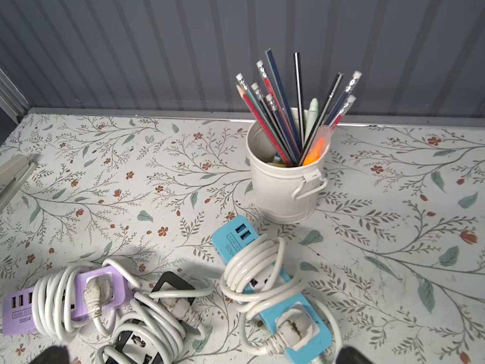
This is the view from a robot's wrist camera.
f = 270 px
After mirroring the image left-to-right, would the blue power strip at (230, 240) sit to the left or right of the purple power strip at (18, 320)? Answer: left
Which way does the blue power strip at (230, 240) slide in the picture if it's pulled away from the purple power strip at (18, 320), left or right? Answer: right
With scissors working down from the picture's top, which of the blue power strip at (230, 240) or the purple power strip at (18, 320) do they reach first? Answer: the blue power strip
